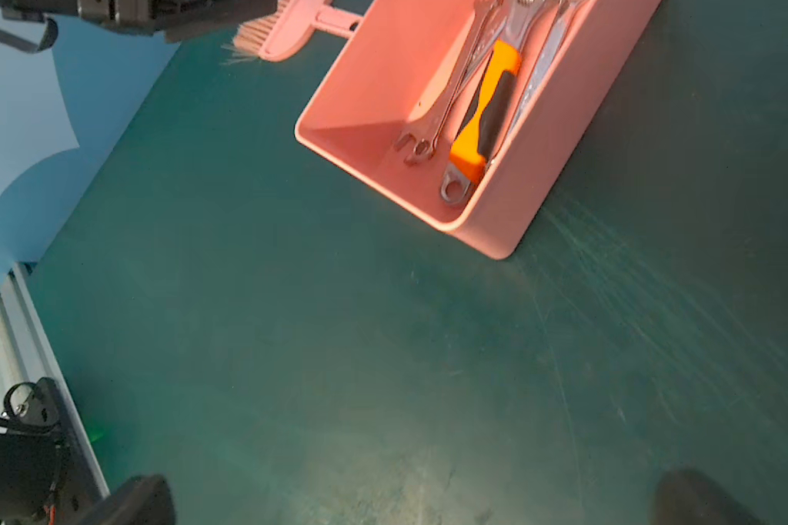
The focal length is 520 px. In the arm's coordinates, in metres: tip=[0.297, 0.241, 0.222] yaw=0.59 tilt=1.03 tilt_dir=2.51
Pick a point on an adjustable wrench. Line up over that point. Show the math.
Adjustable wrench: pixel (489, 108)
Spot straight below the gripper: (605, 521)
Error right in the picture ≈ -0.034 m
Error up in the picture ≈ 0.236 m
Picture right, in the arm's axes = (cos(yaw), sin(yaw)) = (cos(0.59), sin(0.59)) = (0.831, 0.556)
Picture up, in the arm's axes = (-sin(yaw), cos(yaw)) = (-0.556, 0.831)
Move = error right × picture right + error up × picture up = -0.034 × (0.831, 0.556) + 0.236 × (-0.556, 0.831) = (-0.159, 0.177) m
Target = tip + move = (0.297, 0.241) + (-0.159, 0.177) = (0.138, 0.418) m
Distance to move = √((-0.159)² + 0.177²) = 0.238 m
Already lined up (within 0.02 m)? 0.238 ≥ 0.02, so no
